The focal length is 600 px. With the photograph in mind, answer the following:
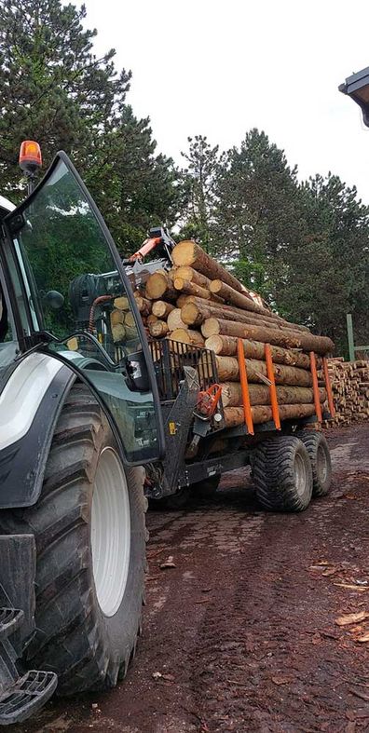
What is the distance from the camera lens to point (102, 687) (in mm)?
2502

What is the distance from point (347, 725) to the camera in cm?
244

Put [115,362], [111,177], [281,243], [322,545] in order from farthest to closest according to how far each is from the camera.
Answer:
1. [281,243]
2. [111,177]
3. [322,545]
4. [115,362]

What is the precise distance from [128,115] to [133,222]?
552 centimetres

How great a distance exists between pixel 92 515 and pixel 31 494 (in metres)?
0.64

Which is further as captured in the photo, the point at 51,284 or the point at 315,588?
the point at 315,588

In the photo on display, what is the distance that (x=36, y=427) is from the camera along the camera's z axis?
229 centimetres

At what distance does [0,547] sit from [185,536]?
4.14 meters

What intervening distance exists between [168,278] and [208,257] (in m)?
0.75

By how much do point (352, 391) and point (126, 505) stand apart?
18108mm

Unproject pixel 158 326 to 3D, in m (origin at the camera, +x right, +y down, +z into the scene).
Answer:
(-0.26, -0.41, 6.17)

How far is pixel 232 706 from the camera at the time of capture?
259cm

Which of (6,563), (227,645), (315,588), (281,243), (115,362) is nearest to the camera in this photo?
(6,563)

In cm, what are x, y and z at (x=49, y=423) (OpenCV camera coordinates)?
(-52, 22, 232)

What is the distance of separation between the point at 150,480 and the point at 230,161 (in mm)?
33135

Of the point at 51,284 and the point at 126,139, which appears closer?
the point at 51,284

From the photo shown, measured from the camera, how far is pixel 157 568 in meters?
4.89

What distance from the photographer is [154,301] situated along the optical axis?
20.3ft

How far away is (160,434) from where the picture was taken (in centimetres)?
271

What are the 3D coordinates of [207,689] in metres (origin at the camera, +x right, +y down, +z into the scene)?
(0.10, 1.48, 2.75)

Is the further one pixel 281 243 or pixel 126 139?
pixel 281 243

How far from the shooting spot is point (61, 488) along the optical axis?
2281mm

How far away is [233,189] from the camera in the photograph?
3186cm
